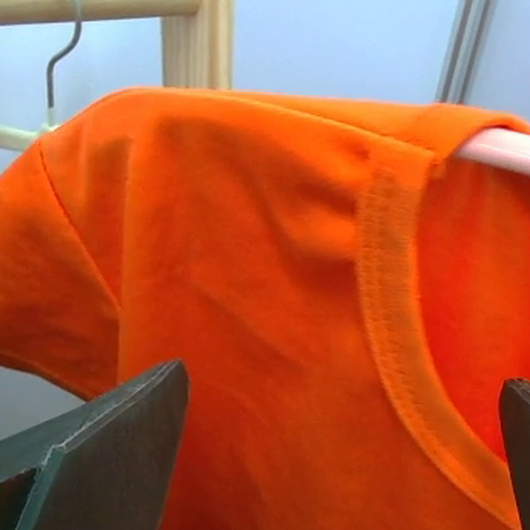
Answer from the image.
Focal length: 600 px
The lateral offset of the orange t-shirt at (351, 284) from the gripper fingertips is 2 mm right.
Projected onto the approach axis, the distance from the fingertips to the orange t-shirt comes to 24 mm.
